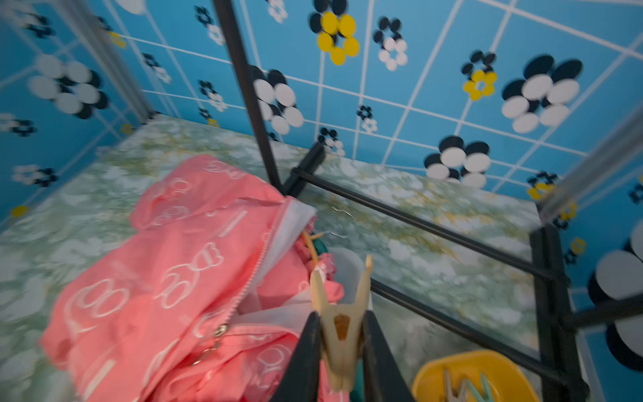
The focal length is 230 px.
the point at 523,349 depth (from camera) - 38.0 cm
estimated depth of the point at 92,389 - 18.4 cm
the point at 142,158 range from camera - 60.7 cm
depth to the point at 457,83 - 44.2 cm
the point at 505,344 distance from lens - 35.3 cm
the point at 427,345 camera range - 37.8 cm
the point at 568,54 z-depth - 36.3 cm
